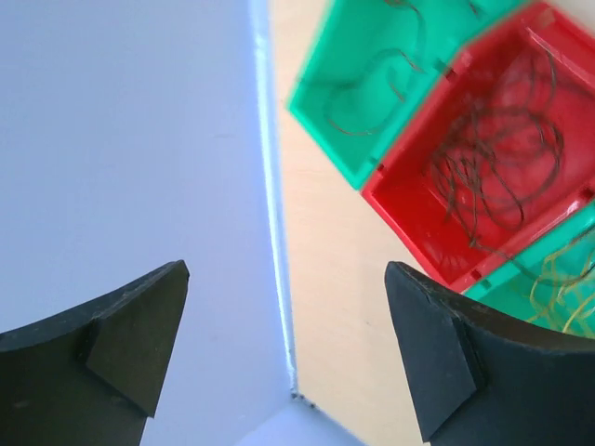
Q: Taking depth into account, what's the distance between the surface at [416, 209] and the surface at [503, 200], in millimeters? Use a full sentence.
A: From the surface at [416, 209] to the surface at [503, 200] it is 72 mm.
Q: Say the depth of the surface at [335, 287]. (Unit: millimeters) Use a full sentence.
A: From where the picture was taken, the surface at [335, 287] is about 515 mm away.
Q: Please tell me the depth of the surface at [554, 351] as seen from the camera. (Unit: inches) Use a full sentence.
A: From the viewpoint of this photo, the surface at [554, 351] is 2.2 in away.
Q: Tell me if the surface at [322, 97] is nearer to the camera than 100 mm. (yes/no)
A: No.
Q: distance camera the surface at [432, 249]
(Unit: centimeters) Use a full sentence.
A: The range from the camera to the surface at [432, 249] is 30.4 cm.
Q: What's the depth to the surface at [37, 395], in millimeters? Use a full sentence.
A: The camera sees the surface at [37, 395] at a depth of 66 mm.
